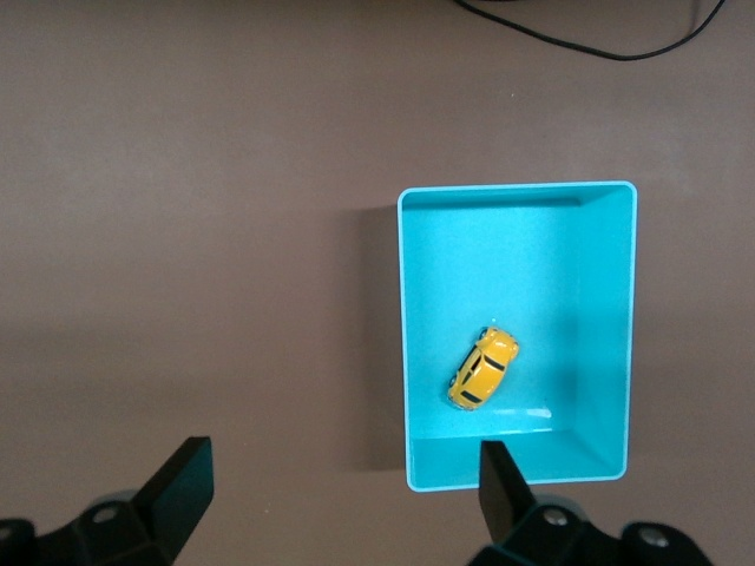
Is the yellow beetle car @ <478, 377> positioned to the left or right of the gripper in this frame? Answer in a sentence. To reach the yellow beetle car @ <478, 377>, the hand has to go right.
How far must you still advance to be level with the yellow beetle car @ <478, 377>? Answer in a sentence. Along the gripper's pointing direction, the yellow beetle car @ <478, 377> lies ahead of the fingertips by 37.1 cm.
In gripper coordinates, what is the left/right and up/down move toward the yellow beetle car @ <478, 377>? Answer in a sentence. The gripper should go 13.1 cm to the right and 9.5 cm down.
